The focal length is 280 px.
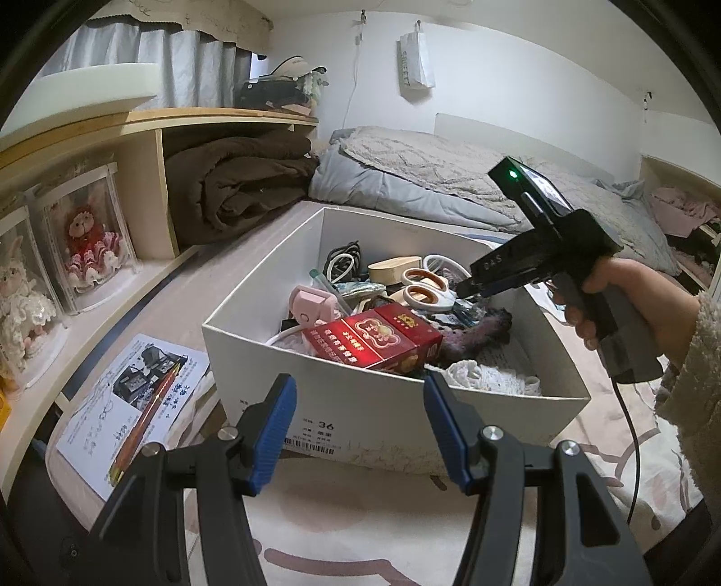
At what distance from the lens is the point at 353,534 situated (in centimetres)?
14.6

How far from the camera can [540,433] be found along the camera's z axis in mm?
153

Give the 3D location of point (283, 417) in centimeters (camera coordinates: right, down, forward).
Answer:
(-2.8, 4.1, 9.8)

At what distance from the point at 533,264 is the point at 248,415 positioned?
0.210 metres

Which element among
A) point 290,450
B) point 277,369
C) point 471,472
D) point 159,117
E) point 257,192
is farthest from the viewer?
point 257,192

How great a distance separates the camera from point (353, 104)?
1048mm

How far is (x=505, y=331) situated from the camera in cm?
24.7

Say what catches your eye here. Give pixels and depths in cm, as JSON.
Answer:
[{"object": "red carton", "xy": [373, 338], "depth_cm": 18.9}, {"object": "grey duvet", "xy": [427, 171], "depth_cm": 84.9}, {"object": "red pen", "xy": [144, 419], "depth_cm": 19.8}, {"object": "brown blanket", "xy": [244, 180], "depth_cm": 46.5}, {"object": "white shoebox", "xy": [391, 397], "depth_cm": 14.4}, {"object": "pink gadget", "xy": [311, 307], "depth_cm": 24.6}]

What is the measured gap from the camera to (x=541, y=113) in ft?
2.913

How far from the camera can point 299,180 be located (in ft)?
2.499

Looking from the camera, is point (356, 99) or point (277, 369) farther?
point (356, 99)

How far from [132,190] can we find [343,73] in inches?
44.75

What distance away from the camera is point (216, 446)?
6.9 cm

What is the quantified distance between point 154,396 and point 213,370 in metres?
0.146

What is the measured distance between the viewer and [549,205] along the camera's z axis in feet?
0.524

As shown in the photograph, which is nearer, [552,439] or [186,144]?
[552,439]

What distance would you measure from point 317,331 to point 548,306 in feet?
1.536

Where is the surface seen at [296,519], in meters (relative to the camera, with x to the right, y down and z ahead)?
(-0.043, 0.146, 0.150)
